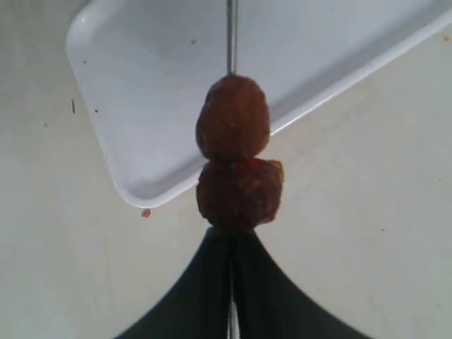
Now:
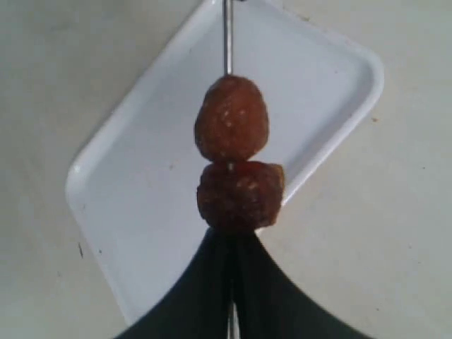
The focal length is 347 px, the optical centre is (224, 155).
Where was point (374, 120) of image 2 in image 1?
[445, 39]
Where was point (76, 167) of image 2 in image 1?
[82, 17]
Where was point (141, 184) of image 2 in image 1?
[154, 52]
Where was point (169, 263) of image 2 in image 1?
[169, 141]
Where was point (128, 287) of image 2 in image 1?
[121, 156]
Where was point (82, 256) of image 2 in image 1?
[74, 114]
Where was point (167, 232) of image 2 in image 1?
[173, 110]
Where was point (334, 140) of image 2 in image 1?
[394, 48]
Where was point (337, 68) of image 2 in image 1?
out of view
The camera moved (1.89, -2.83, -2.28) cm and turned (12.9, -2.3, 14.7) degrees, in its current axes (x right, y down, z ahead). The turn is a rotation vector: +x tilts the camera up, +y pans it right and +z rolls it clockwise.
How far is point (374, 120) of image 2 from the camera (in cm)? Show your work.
Match in image 1: (445, 39)
Lens distortion: small
Corrected for the turn = (445, 39) rotated by (-12.9, 2.3, -14.7) degrees = (424, 68)
Shift in y = 68 − 120 = -52 px
Pixels from centre = 68 − 155 = -87 px
Depth = (focal length × move down − pixels from centre × move ahead) / shift = (347 × (-2.83) − (-87) × (-2.28)) / (-52) = (-982.01 − 198.36) / (-52) = -1180.37 / (-52) = 22.7 cm
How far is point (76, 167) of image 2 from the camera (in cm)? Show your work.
Match in image 1: (82, 17)
Lens distortion: small
Corrected for the turn = (82, 17) rotated by (-12.9, 2.3, -14.7) degrees = (86, 137)
Shift in y = 137 − 167 = -30 px
Pixels from centre = 137 − 155 = -18 px
Depth = (focal length × move down − pixels from centre × move ahead) / shift = (347 × (-2.83) − (-18) × (-2.28)) / (-30) = (-982.01 − 41.04) / (-30) = -1023.05 / (-30) = 34.1 cm
